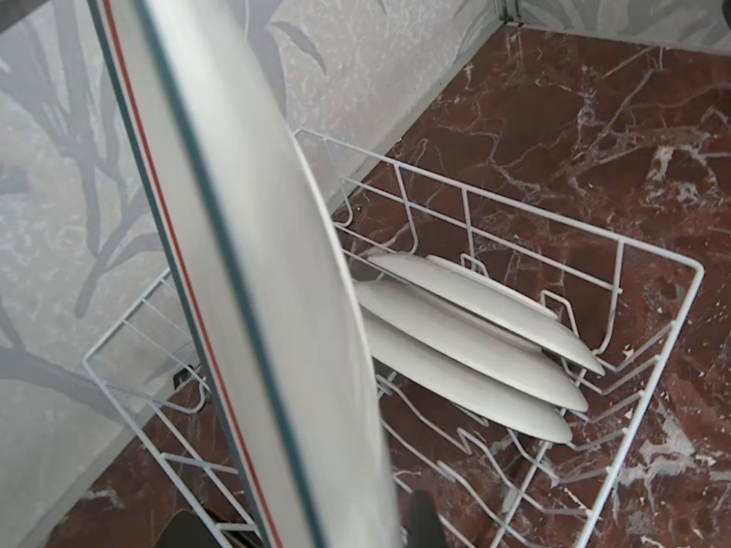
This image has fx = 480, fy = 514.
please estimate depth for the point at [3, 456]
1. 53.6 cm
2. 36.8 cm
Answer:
1
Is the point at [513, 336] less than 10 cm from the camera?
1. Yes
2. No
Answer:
2
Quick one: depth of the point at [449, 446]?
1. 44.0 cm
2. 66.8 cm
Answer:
1
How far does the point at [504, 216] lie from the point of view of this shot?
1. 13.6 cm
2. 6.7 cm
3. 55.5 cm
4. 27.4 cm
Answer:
3
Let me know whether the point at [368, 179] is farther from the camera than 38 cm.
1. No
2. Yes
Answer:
2
